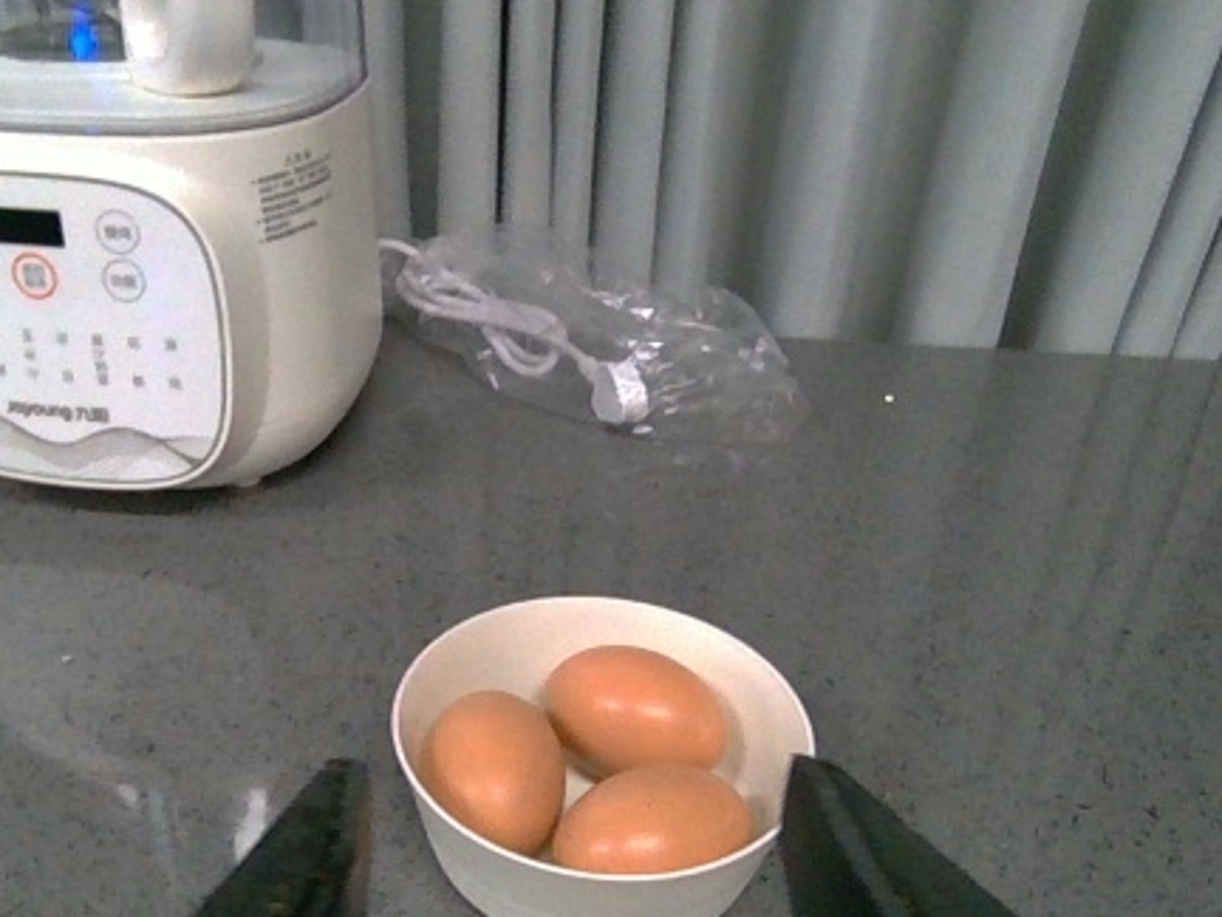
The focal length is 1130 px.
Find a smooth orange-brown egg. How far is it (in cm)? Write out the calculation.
Pixel: (660, 819)
Edge pixels: (561, 819), (751, 819)
Size in pixels = 751 - 561 = 190 px
Physical size ≈ 5.0 cm
Depth = focal length · physical size / size in pixels = 1130 · 5.0 / 190 = 29.7 cm
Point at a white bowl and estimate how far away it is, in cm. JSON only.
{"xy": [507, 649], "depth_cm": 36.0}
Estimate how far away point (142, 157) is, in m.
0.411
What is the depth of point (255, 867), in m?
0.082
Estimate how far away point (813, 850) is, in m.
0.093
